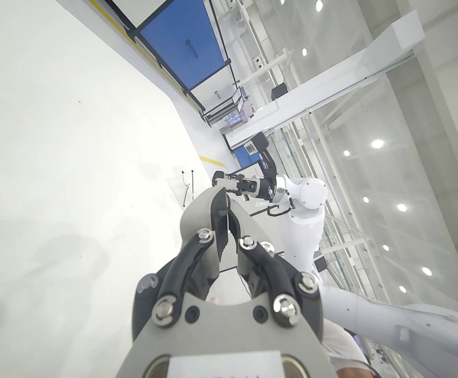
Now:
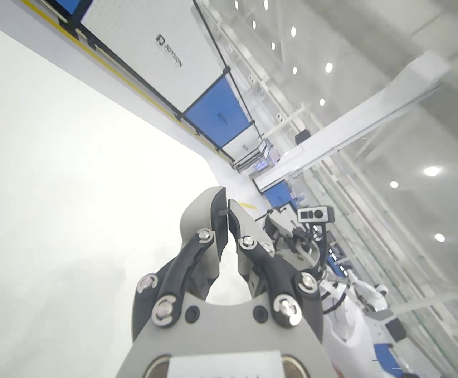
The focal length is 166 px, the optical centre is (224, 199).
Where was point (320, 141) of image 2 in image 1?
[295, 99]
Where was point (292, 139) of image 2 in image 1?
[268, 92]
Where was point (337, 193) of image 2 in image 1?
[299, 155]
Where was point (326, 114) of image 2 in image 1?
[306, 66]
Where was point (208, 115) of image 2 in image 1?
[175, 42]
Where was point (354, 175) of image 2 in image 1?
[318, 140]
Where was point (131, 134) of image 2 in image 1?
[71, 45]
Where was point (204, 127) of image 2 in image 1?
[167, 57]
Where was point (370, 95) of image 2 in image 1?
[350, 56]
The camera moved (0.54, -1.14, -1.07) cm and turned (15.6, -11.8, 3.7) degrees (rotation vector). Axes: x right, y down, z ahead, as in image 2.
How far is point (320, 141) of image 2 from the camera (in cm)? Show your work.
Same point in image 1: (295, 99)
Lens distortion: small
Without the rotation = (295, 99) rotated by (-15.6, 11.8, -3.7) degrees = (322, 141)
Parallax in x = 322 - 320 = 2 px, too small to triangulate
Depth by eye ≈ 277.1 cm
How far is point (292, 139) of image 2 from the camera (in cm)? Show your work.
Same point in image 1: (268, 92)
Lens distortion: small
Without the rotation = (268, 92) rotated by (-15.6, 11.8, -3.7) degrees = (293, 139)
Parallax in x = 293 - 292 = 1 px, too small to triangulate
Depth by eye ≈ 416.7 cm
